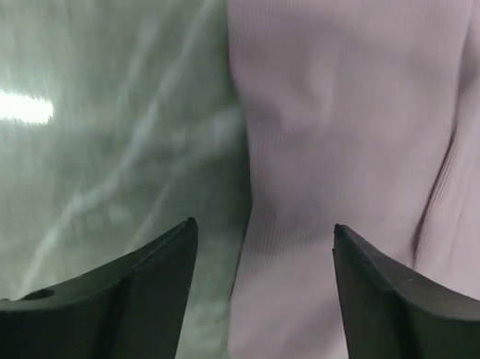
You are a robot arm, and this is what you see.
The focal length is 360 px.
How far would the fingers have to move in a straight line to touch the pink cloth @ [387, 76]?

Approx. 3.6 in.

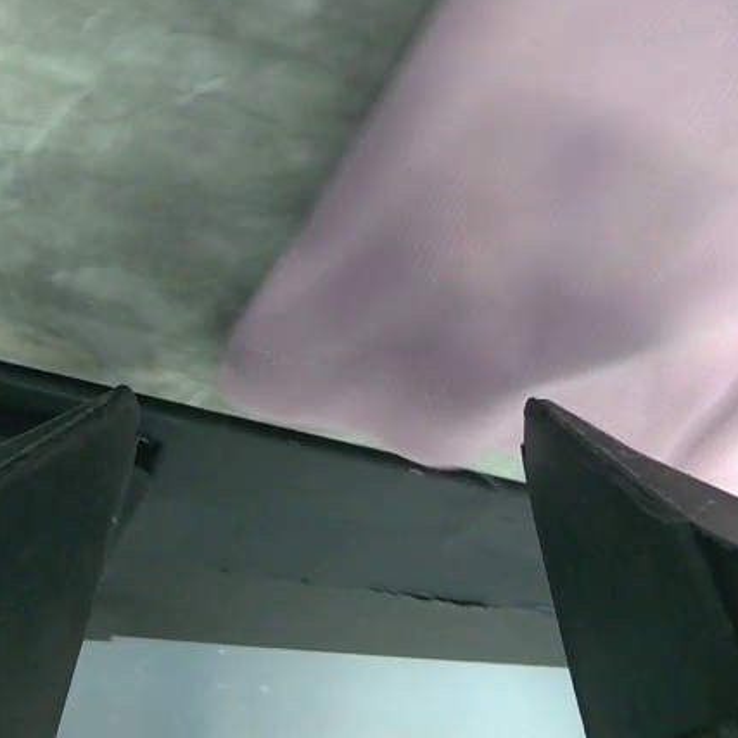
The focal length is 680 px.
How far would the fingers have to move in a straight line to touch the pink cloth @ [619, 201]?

Approx. 3.1 in.

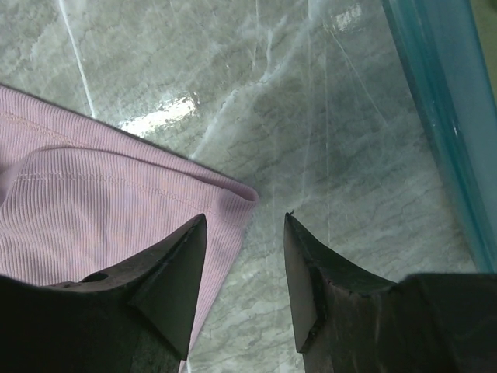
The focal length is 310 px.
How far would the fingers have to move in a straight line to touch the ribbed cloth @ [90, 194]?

Approx. 3.8 in.

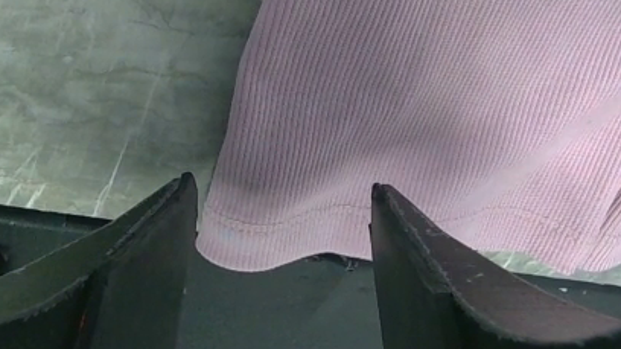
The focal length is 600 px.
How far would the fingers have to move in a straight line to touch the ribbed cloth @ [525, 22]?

Approx. 2.9 in.

